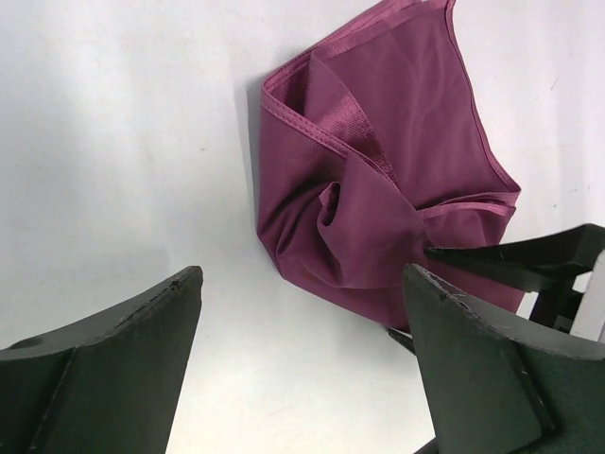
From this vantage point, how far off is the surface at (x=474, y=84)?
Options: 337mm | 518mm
337mm
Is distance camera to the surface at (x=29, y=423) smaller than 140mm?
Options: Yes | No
Yes
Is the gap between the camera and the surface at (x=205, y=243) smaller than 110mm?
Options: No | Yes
No
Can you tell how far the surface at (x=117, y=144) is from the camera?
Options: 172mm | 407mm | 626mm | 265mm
172mm
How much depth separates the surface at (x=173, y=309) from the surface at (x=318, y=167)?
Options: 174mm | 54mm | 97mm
97mm
